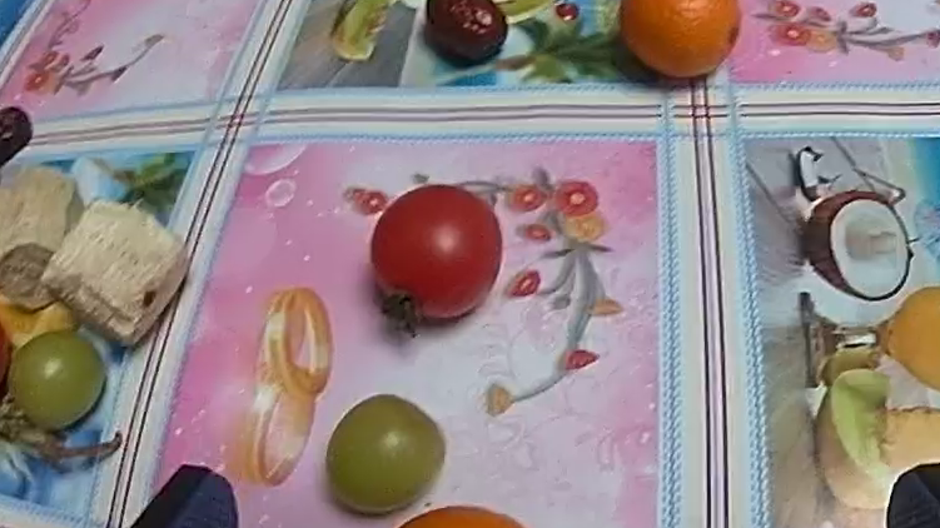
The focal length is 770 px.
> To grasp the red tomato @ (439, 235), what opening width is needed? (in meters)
0.03 m
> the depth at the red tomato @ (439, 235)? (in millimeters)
172 mm
